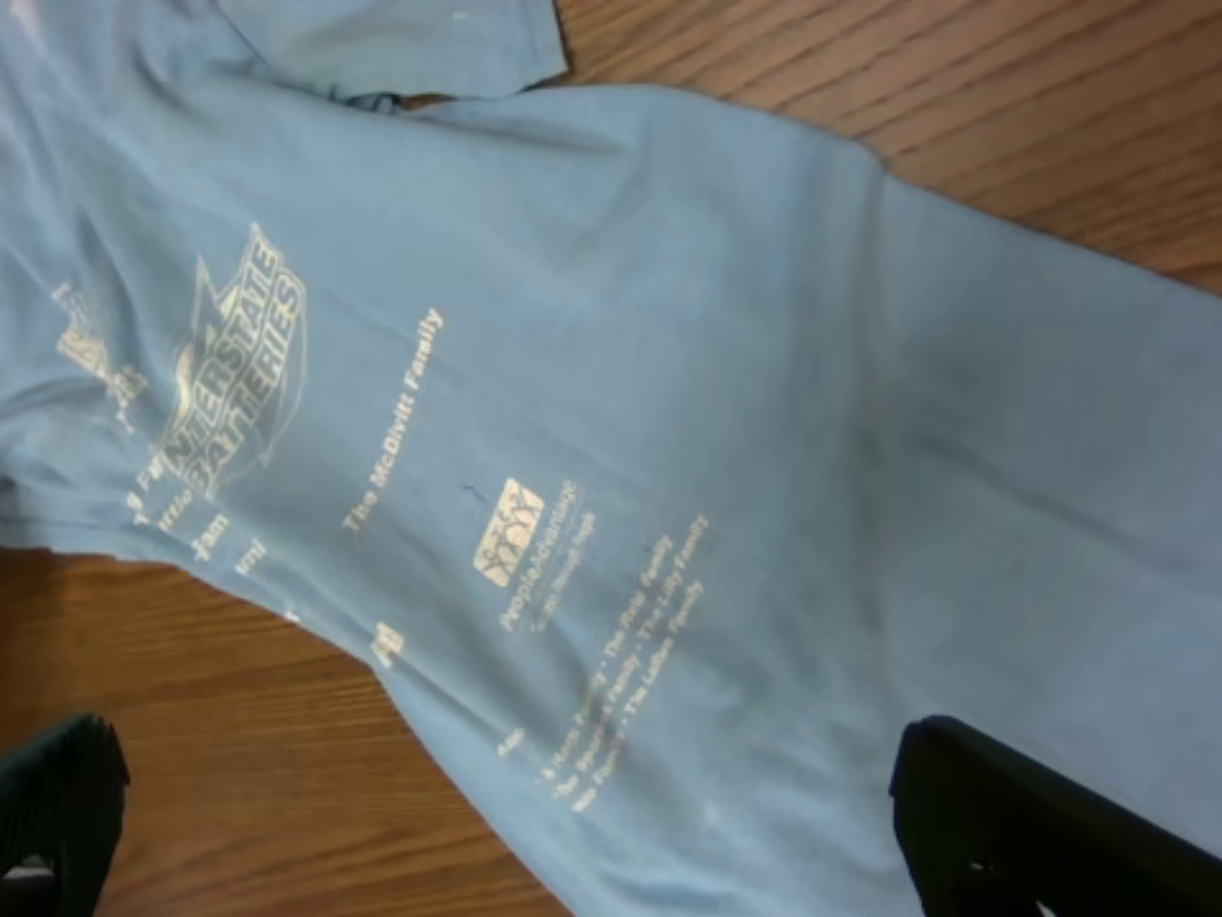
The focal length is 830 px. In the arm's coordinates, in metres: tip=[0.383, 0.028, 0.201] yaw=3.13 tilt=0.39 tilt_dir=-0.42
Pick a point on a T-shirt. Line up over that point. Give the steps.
T-shirt: pixel (744, 462)
Spot straight below the gripper: (726, 400)
Offset right in the picture ≈ 0.008 m
Offset up in the picture ≈ -0.021 m
Picture right, in the arm's axes = (cos(yaw), sin(yaw)) = (cos(3.13), sin(3.13)) = (-1.000, 0.012)
Picture up, in the arm's axes = (-sin(yaw), cos(yaw)) = (-0.012, -1.000)
Move = offset right * picture right + offset up * picture up = 0.008 * (-1.000, 0.012) + (-0.021) * (-0.012, -1.000) = (-0.008, 0.021) m
New position = tip + move = (0.383, 0.028) + (-0.008, 0.021) = (0.375, 0.049) m
Length of the move = sqrt((-0.008)^2 + 0.021^2) = 0.022 m
Already lined up (within 0.02 m)? 0.022 >= 0.02, so no
